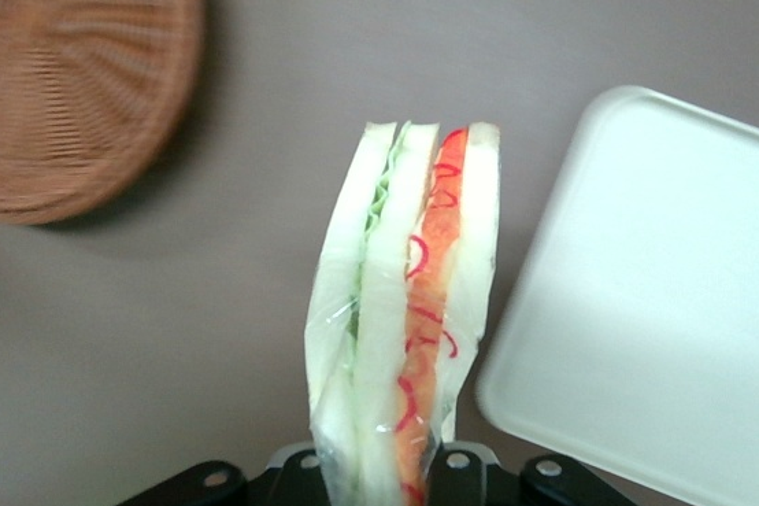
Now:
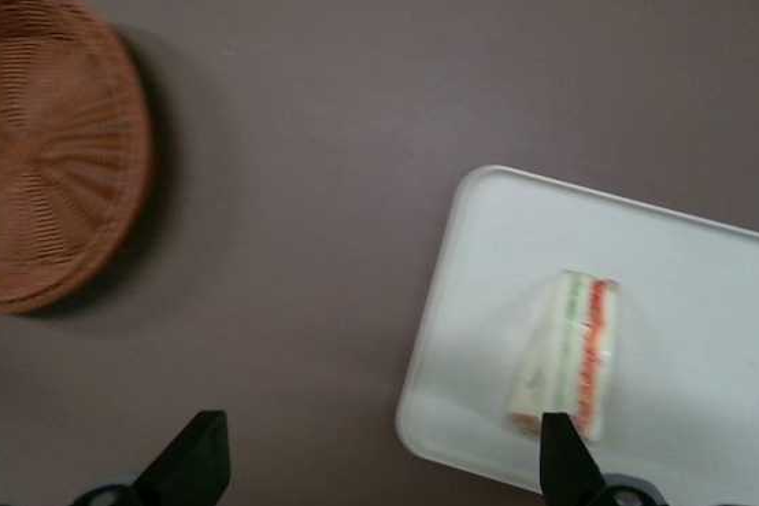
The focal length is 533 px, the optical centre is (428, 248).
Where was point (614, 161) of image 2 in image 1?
out of view
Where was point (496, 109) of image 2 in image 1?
[650, 13]
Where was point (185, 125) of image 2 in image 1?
[241, 2]
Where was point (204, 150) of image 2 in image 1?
[264, 37]
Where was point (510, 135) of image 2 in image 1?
[663, 50]
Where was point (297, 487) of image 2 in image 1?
hidden
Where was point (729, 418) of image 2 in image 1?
out of view
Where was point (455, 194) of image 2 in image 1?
[582, 121]
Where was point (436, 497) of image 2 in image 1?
hidden
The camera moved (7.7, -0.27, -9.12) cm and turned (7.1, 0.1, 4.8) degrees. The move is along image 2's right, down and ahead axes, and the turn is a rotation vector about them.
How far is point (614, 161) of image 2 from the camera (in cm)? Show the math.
Match in image 1: out of view, so can't triangulate
Depth ≈ 45.5 cm
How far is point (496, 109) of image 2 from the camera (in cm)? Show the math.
Match in image 1: (650, 13)
Lens distortion: small
Corrected for the turn = (650, 13) rotated by (-7.1, -0.1, -4.8) degrees = (622, 72)
Shift in x = 622 − 496 = 126 px
Pixels from centre = 622 − 428 = 194 px
Depth = (focal length × move right − pixels from centre × move ahead) / shift = (533 × 7.7 − 194 × (-9.12)) / 126 = (4104.1 − (-1769.28)) / 126 = 5873.38 / 126 = 46.6 cm
